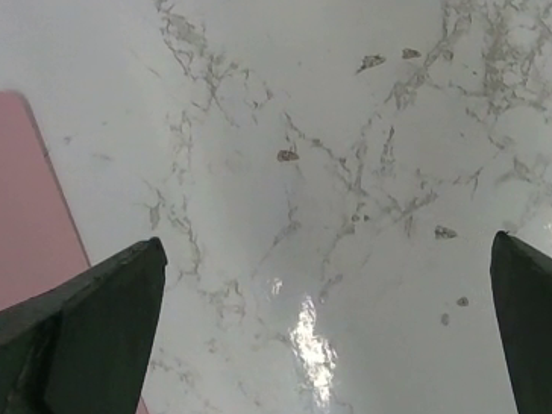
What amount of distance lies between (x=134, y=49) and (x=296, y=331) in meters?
0.165

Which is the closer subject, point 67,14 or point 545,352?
point 545,352

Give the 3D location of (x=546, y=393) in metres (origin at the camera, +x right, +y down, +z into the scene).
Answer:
(0.050, 0.035, 0.107)

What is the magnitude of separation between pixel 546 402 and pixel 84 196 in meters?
0.254

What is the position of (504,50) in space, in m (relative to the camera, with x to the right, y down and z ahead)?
(0.113, -0.077, 0.282)

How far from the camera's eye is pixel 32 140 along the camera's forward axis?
0.315 meters

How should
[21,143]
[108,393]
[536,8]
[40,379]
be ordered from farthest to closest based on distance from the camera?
[21,143], [536,8], [108,393], [40,379]

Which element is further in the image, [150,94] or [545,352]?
[150,94]

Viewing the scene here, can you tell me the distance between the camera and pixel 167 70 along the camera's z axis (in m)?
0.307

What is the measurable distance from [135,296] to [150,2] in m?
0.222

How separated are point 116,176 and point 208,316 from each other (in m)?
0.084

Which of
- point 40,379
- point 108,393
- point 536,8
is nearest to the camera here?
point 40,379

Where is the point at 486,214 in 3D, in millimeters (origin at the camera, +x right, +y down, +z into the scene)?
(101, 4, 280)

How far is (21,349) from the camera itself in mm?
87

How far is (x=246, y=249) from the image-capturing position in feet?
0.972

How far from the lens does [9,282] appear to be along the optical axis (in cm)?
31.2

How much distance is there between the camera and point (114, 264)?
0.125 m

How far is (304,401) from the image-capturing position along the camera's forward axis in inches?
11.36

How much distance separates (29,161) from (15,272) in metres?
0.056

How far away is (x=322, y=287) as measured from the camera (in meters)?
0.290

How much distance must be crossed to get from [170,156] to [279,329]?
0.102m

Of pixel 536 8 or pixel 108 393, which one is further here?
pixel 536 8

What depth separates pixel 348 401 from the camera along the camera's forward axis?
0.285 meters
